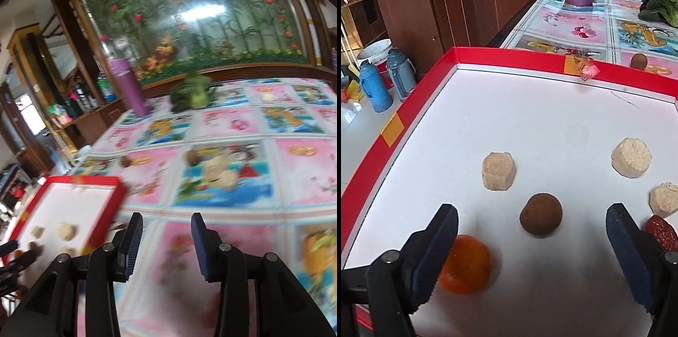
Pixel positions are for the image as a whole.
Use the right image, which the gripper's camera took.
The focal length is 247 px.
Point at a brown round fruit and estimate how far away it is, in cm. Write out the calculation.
Position in the image: (541, 215)
Opposite edges: (529, 234), (554, 196)
Size in the image = sqrt((554 - 529)**2 + (234 - 196)**2) = 45 px
True size ~ 2.6 cm
Depth = focal length * true size / size in the image = 247 * 2.6 / 45 = 14.3 cm
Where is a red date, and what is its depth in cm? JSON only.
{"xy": [662, 231], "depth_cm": 13.0}
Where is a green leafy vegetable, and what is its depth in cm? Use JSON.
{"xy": [669, 6], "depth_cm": 37.2}
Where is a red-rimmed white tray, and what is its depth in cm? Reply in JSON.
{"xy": [470, 54], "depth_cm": 25.3}
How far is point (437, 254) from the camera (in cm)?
8.3
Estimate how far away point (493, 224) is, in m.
0.150
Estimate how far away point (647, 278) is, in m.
0.064
